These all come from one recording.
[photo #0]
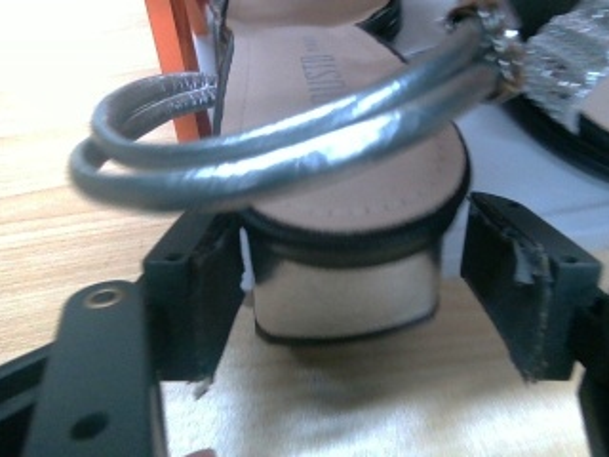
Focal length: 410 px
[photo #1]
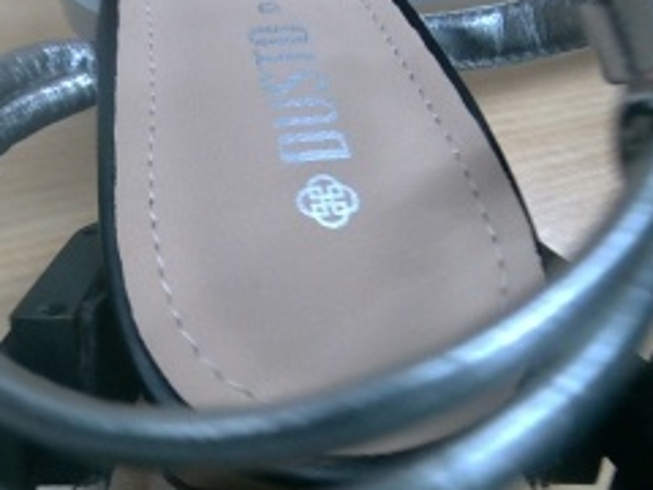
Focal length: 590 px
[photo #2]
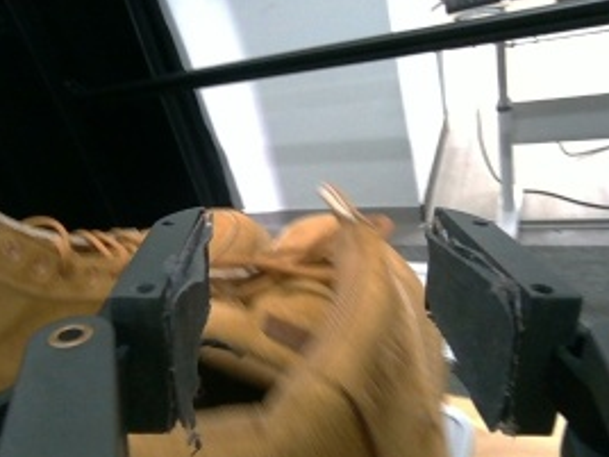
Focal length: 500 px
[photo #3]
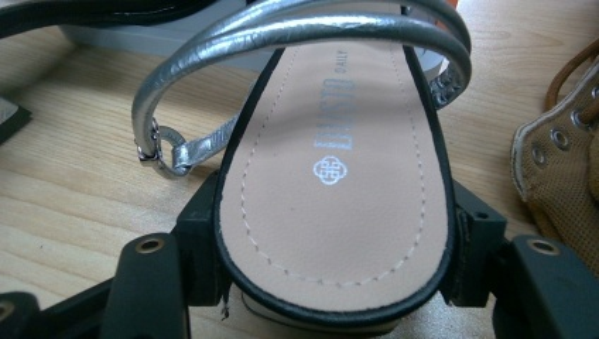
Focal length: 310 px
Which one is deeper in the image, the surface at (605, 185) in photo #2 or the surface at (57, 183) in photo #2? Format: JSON {"value": "surface at (605, 185) in photo #2"}
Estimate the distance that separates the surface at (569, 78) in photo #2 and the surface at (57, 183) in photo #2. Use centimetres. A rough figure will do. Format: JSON {"value_cm": 167}
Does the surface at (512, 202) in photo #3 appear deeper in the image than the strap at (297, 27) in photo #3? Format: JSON {"value": true}
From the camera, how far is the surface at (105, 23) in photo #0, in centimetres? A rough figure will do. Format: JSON {"value_cm": 23}
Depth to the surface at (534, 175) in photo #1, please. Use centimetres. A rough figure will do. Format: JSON {"value_cm": 15}
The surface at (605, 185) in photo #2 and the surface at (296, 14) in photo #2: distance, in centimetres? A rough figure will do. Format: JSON {"value_cm": 118}
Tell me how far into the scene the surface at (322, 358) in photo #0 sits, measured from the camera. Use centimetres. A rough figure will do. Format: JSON {"value_cm": 12}
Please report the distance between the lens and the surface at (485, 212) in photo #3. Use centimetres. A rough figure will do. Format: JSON {"value_cm": 6}
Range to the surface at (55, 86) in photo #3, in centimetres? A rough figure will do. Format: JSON {"value_cm": 17}
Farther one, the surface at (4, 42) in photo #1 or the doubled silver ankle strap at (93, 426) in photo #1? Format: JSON {"value": "surface at (4, 42) in photo #1"}
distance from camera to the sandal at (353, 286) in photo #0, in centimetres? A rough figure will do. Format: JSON {"value_cm": 8}
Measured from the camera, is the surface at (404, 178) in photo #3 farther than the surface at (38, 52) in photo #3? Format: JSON {"value": false}
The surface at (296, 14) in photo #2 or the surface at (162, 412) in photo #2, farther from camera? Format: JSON {"value": "surface at (296, 14) in photo #2"}
